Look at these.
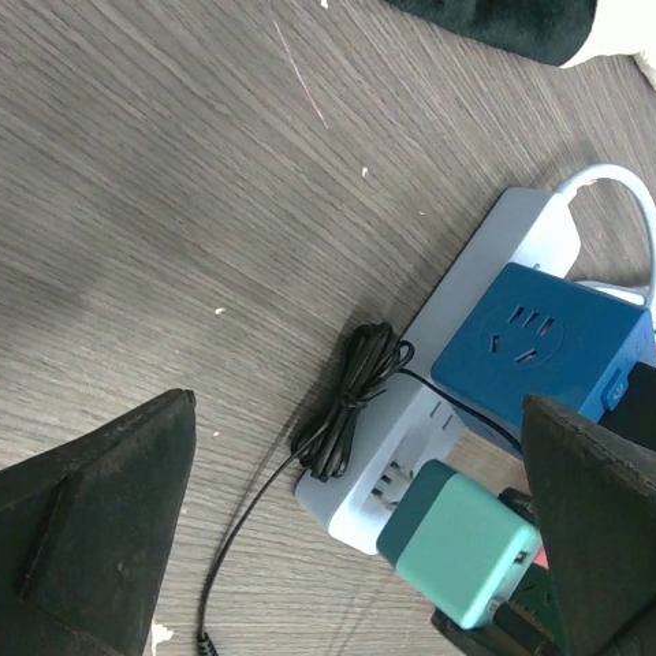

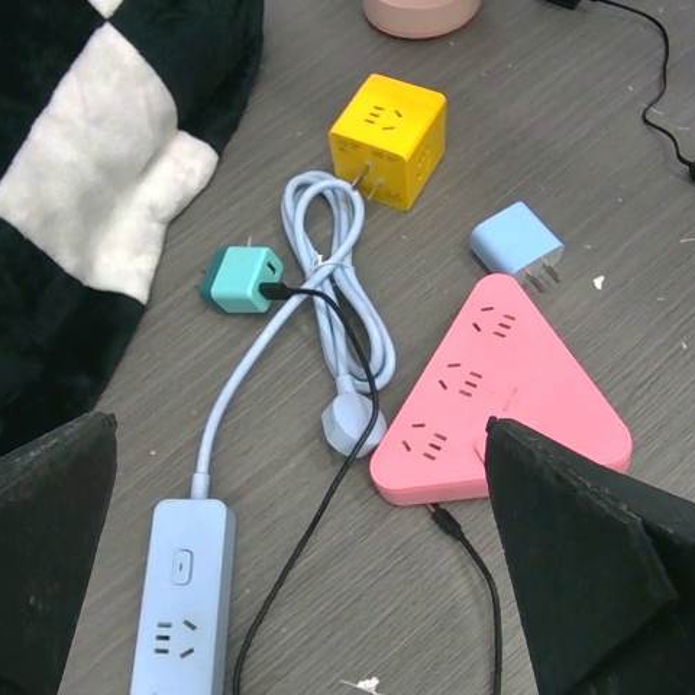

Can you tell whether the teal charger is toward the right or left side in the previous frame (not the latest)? right
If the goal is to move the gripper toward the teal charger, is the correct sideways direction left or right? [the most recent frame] left
